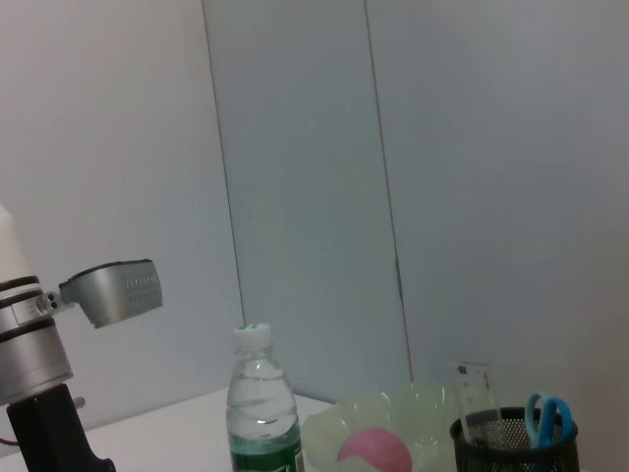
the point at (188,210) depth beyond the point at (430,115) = 0.318 m.
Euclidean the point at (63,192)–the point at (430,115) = 0.531 m.
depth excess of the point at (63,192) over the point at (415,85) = 0.193 m.
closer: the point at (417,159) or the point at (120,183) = The point at (417,159).
